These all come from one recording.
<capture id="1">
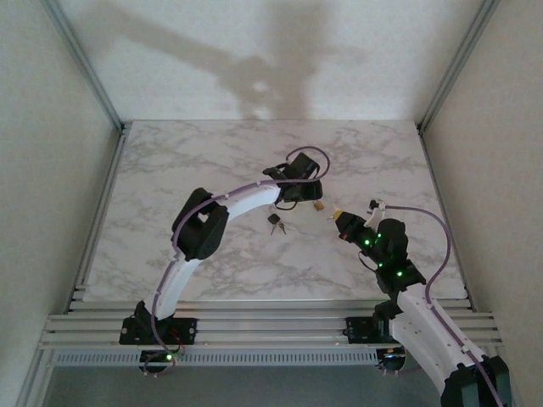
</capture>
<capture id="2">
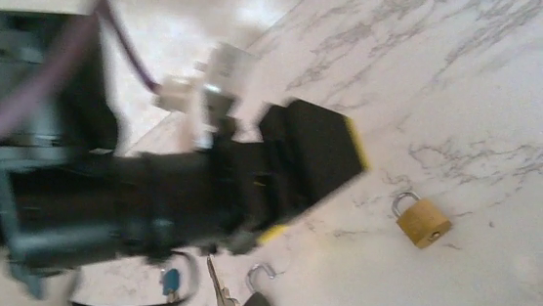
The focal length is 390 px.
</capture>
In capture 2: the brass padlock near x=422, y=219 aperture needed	1.0 in
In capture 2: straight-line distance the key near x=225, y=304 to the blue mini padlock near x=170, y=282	14.7 in
